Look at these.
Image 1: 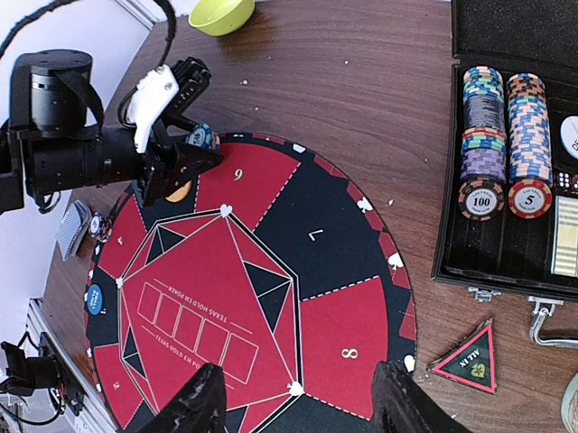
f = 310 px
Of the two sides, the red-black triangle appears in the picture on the right.
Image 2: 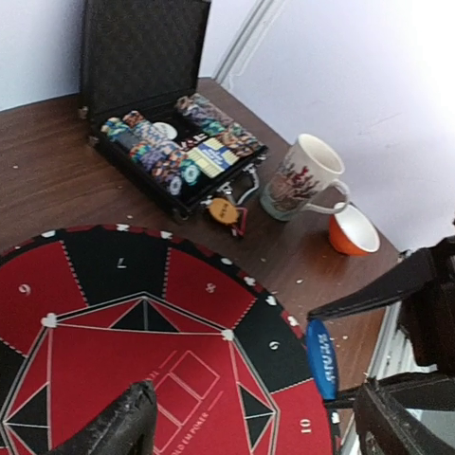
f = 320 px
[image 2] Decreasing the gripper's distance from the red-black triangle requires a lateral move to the left.
